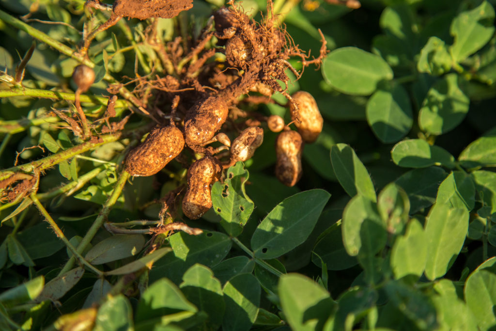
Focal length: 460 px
<question>Is the width of the shaded leaf near (x=288, y=224) above 0.39 inches? (Y/N)</question>
<answer>Y.</answer>
<question>length the shaded leaf near (x=288, y=224) please
Report lengths in inches. Use a full sentence.</question>
<answer>Measured end to end, the shaded leaf near (x=288, y=224) is approximately 2.0 inches.</answer>
<question>Could you tell me the width of the plant stem near (x=98, y=220)? Report lengths in inches. Use a full sentence.</question>
<answer>Edge to edge, the plant stem near (x=98, y=220) spans 0.2 inches.</answer>
<question>what is distance of the plant stem near (x=98, y=220) to the camera
Report lengths in inches. Use a full sentence.</question>
<answer>From the viewpoint of this photo, the plant stem near (x=98, y=220) is 9.9 inches away.</answer>
<question>Give me a length estimate for the green leaf near (x=191, y=254). Report lengths in inches. Use a full sentence.</question>
<answer>Along its longest axis, the green leaf near (x=191, y=254) measures 1.8 inches.</answer>
